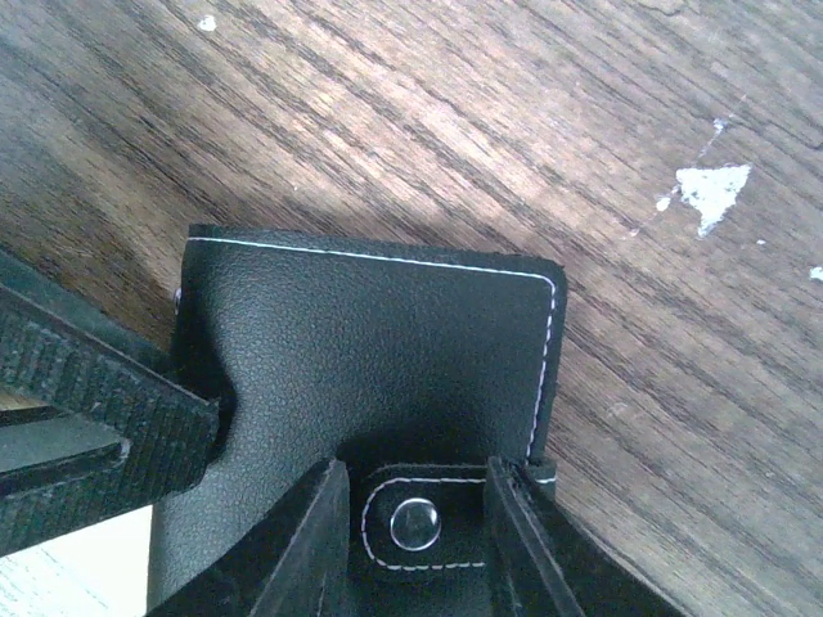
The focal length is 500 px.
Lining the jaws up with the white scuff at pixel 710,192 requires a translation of 7 centimetres to the right and 5 centimetres up.
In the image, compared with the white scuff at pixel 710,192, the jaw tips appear lower.
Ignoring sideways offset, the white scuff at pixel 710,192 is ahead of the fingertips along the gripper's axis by 4 centimetres.
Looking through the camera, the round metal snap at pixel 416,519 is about 9 centimetres away.
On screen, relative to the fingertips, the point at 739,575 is lower.
